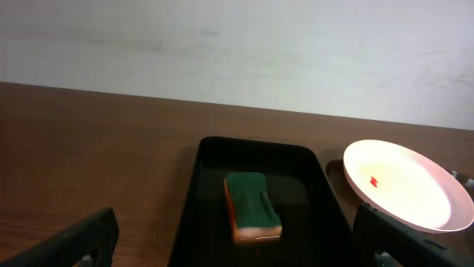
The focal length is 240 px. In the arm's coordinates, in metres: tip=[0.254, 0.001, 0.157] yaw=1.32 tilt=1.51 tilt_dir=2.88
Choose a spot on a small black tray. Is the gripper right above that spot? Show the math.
Small black tray: at (315, 243)
Going straight down, the gripper lands: below the picture
Offset right in the picture ≈ 0.118 m
Offset up in the picture ≈ 0.123 m
Picture right, in the arm's axes = (cos(yaw), sin(yaw)) = (cos(1.32), sin(1.32)) = (0.248, 0.969)
Picture up, in the arm's axes = (-sin(yaw), cos(yaw)) = (-0.969, 0.248)
Move = offset right × picture right + offset up × picture up = 0.118 × (0.248, 0.969) + 0.123 × (-0.969, 0.248) = (-0.090, 0.145) m
Target = tip + move = (0.254, 0.001) + (-0.090, 0.145) = (0.164, 0.146) m
Length of the move = √((-0.090)² + 0.145²) = 0.171 m
Lined up (within 0.02 m)? 0.171 ≥ 0.02, so no
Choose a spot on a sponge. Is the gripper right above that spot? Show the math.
Sponge: at (255, 222)
Going straight down, the gripper lands: below the picture
Offset right in the picture ≈ 0.043 m
Offset up in the picture ≈ 0.132 m
Picture right, in the arm's axes = (cos(yaw), sin(yaw)) = (cos(1.32), sin(1.32)) = (0.248, 0.969)
Picture up, in the arm's axes = (-sin(yaw), cos(yaw)) = (-0.969, 0.248)
Move = offset right × picture right + offset up × picture up = 0.043 × (0.248, 0.969) + 0.132 × (-0.969, 0.248) = (-0.117, 0.074) m
Target = tip + move = (0.254, 0.001) + (-0.117, 0.074) = (0.137, 0.075) m
Length of the move = √((-0.117)² + 0.074²) = 0.138 m
Lined up (within 0.02 m)? 0.138 ≥ 0.02, so no
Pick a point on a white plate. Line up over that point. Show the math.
White plate: at (397, 180)
Going straight down, the gripper lands: below the picture
Offset right in the picture ≈ 0.298 m
Offset up in the picture ≈ 0.252 m
Picture right, in the arm's axes = (cos(yaw), sin(yaw)) = (cos(1.32), sin(1.32)) = (0.248, 0.969)
Picture up, in the arm's axes = (-sin(yaw), cos(yaw)) = (-0.969, 0.248)
Move = offset right × picture right + offset up × picture up = 0.298 × (0.248, 0.969) + 0.252 × (-0.969, 0.248) = (-0.170, 0.351) m
Target = tip + move = (0.254, 0.001) + (-0.170, 0.351) = (0.084, 0.352) m
Length of the move = √((-0.170)² + 0.351²) = 0.390 m
Lined up to begin with (within 0.02 m)? 0.390 ≥ 0.02, so no
